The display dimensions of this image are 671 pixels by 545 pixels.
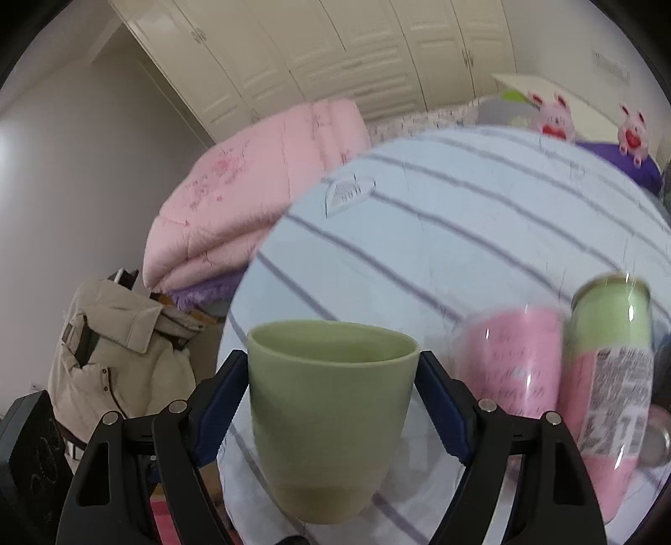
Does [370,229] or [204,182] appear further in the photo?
[204,182]

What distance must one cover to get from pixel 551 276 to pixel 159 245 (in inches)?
41.14

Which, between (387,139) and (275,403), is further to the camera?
(387,139)

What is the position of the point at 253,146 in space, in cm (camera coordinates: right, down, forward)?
(-33.8, -61.4, 97.5)

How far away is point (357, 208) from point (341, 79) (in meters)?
1.673

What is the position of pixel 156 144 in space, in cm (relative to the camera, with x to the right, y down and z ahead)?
(-193.0, -158.0, 204.0)

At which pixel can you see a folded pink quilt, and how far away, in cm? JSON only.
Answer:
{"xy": [252, 197], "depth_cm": 72.1}

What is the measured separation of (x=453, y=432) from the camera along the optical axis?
0.070 meters

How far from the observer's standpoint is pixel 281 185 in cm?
72.1

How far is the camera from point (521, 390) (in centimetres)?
8.6

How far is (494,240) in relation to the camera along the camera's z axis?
0.183 meters

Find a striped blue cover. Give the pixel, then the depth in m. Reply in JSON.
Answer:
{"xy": [482, 218], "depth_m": 0.197}

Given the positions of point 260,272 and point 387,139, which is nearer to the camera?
point 260,272

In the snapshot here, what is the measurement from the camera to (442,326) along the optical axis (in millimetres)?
170

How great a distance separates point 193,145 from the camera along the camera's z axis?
2582 mm

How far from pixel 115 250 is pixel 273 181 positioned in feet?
6.453

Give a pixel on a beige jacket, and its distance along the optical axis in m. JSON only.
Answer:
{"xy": [113, 361], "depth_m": 0.462}

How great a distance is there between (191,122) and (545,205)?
3.630 meters

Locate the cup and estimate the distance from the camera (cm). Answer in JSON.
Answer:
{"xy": [331, 415], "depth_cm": 8.2}

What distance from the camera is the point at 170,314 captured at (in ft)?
2.054

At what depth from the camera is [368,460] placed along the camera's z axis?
0.291 feet
